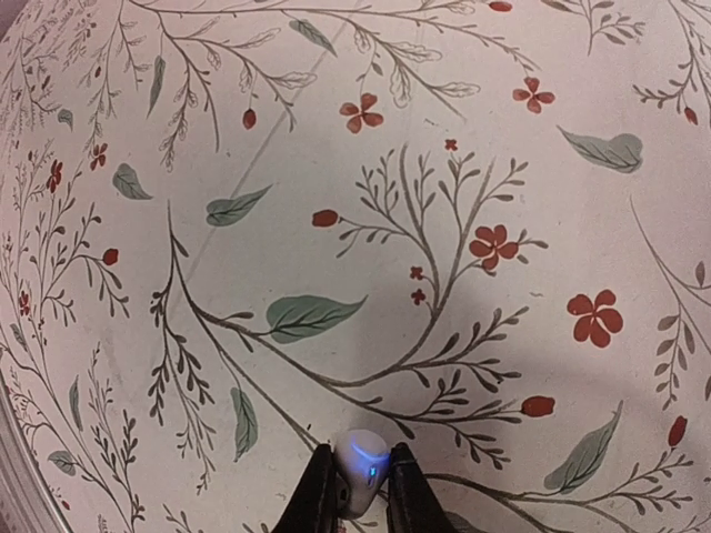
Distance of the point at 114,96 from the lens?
15.3 cm.

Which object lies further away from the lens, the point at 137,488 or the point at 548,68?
The point at 137,488.

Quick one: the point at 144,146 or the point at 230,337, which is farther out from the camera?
The point at 144,146.

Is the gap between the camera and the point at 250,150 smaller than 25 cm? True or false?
True.

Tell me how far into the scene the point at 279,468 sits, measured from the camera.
11.0 cm.

